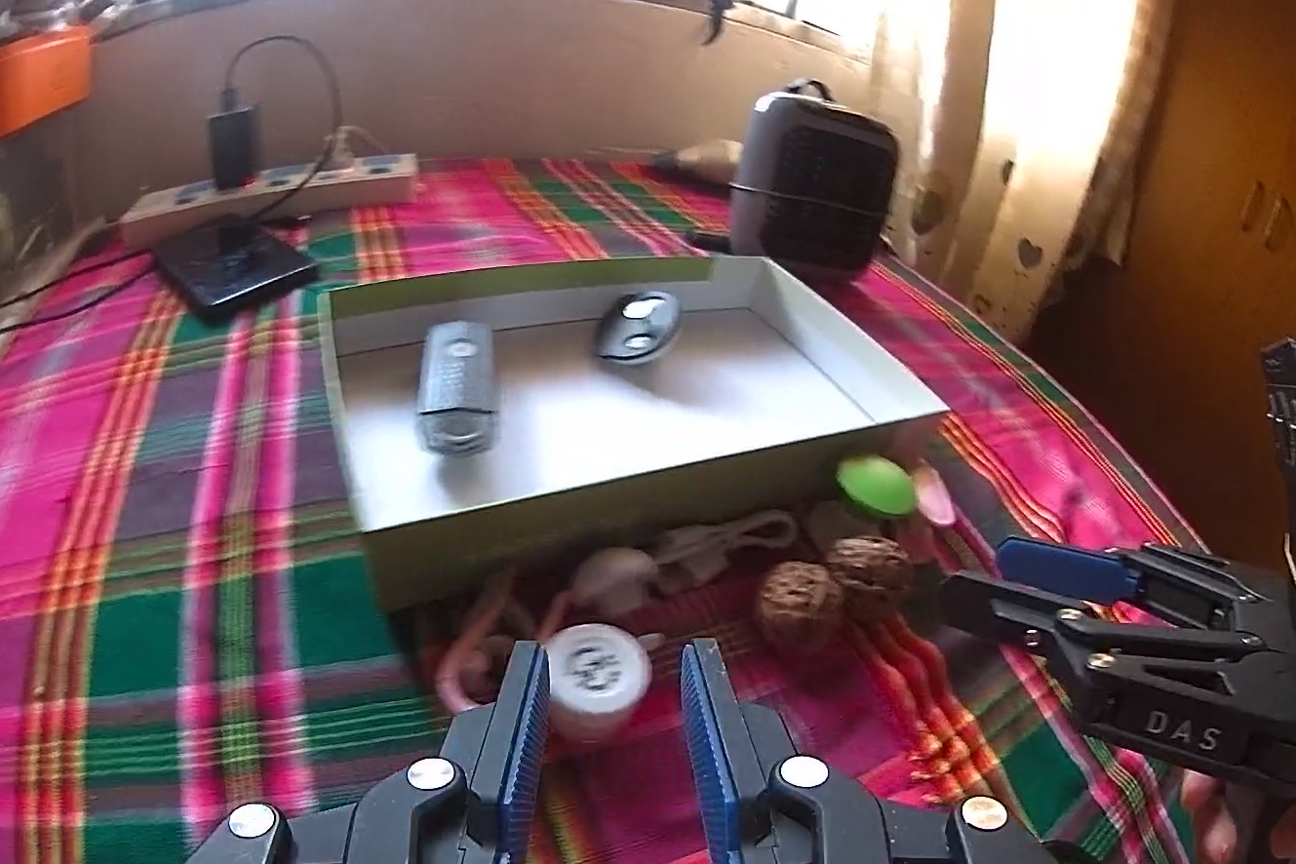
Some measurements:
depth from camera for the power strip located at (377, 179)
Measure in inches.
about 15.4 in
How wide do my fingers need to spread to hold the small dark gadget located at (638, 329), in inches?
about 1.5 in
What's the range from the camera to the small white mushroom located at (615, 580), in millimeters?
about 169 mm
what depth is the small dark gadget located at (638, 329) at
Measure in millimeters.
about 268 mm
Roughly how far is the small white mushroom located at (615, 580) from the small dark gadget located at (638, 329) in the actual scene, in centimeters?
about 14.3 cm
